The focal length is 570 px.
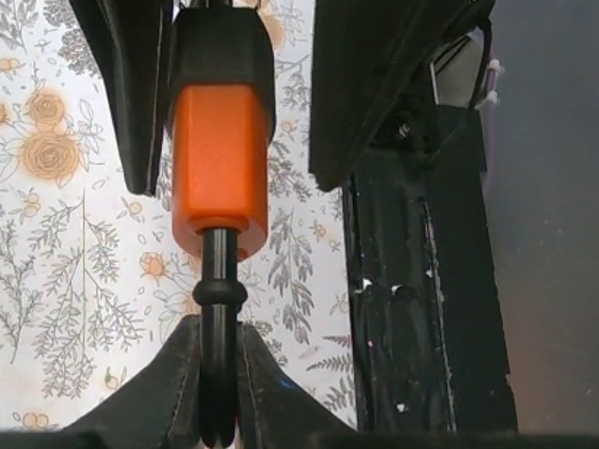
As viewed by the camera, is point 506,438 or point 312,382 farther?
point 312,382

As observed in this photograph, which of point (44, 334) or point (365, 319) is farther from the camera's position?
point (365, 319)

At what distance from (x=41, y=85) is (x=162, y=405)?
424 millimetres

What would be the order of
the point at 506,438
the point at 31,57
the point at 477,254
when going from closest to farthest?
1. the point at 506,438
2. the point at 31,57
3. the point at 477,254

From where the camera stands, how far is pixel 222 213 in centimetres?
10.5

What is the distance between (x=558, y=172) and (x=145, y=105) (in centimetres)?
52.6

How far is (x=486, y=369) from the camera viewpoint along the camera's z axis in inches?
18.32

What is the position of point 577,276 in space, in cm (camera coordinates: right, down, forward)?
(24.1, 4.6, 52.8)

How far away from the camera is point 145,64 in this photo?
108 mm

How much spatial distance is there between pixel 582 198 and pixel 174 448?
0.563m

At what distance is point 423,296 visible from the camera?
0.475 metres

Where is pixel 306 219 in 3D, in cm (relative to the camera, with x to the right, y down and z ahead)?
(0.5, -0.4, 46.7)

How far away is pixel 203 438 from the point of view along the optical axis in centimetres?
10.5

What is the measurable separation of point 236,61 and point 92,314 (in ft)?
1.057

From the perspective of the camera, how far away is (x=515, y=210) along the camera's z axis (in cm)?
53.4

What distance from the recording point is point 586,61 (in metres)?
0.630

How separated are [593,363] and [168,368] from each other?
0.487m

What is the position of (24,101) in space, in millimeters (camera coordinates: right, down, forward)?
(-216, -97, 431)

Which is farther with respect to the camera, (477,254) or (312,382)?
(477,254)

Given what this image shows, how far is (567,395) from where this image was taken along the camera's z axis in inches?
18.93

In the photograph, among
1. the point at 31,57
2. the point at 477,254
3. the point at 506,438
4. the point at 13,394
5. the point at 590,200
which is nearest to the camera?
the point at 506,438

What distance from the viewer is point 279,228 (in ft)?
1.499

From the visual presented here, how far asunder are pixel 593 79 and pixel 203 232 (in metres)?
0.619
